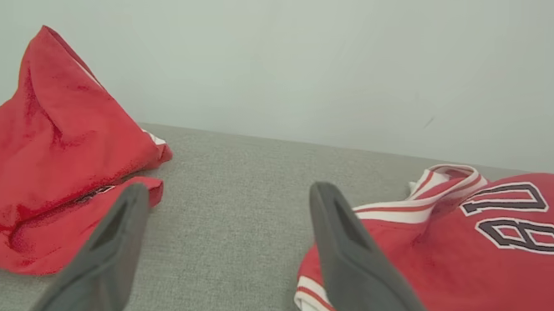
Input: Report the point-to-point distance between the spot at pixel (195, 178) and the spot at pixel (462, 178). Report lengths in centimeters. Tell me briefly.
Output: Somewhere around 21.8 centimeters.
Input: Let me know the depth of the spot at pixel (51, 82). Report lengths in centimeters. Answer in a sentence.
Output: I'd say 31.6 centimeters.
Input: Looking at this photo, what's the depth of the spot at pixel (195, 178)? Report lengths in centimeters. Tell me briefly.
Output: Roughly 35.9 centimeters.
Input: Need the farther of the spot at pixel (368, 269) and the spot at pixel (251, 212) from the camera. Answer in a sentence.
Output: The farther one is the spot at pixel (251, 212).
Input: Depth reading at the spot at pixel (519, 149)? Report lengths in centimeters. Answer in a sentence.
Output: I'd say 69.1 centimeters.
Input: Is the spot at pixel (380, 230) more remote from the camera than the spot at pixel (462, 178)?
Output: No
